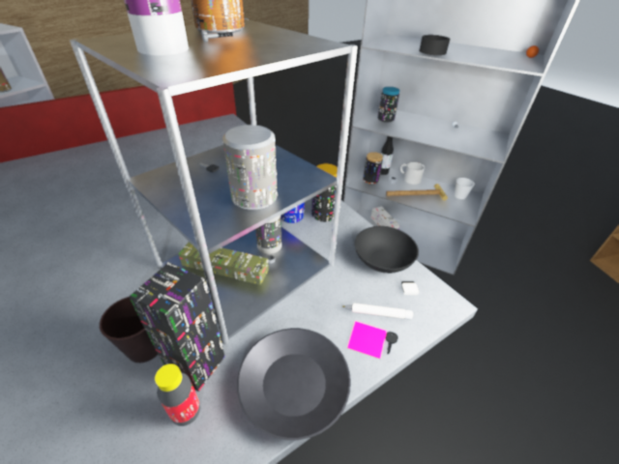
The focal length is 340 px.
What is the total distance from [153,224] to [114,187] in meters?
0.232

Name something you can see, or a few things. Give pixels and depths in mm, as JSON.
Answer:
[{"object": "marker", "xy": [379, 310], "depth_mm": 646}, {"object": "box", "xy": [227, 263], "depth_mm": 689}, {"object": "bowl", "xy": [386, 248], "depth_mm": 792}, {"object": "plate", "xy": [293, 384], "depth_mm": 546}]

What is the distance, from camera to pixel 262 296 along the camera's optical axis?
674mm

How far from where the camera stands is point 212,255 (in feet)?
2.311

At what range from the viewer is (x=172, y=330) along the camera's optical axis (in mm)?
423

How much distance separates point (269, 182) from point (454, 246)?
1.595 m

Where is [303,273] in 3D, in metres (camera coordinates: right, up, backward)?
(-0.013, -0.088, -0.724)

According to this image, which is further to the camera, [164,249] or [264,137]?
[164,249]

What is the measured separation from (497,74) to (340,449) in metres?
1.531

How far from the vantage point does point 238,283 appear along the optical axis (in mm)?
697

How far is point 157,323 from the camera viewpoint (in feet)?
1.428

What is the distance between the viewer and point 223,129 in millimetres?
1271

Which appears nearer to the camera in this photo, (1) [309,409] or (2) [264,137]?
(2) [264,137]

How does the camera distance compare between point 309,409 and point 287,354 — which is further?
point 287,354

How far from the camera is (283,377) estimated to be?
1.818 feet

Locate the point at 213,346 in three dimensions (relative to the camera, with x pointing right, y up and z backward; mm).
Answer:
(-151, -180, -532)

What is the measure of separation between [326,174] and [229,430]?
441 millimetres

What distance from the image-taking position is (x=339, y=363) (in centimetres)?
55.8
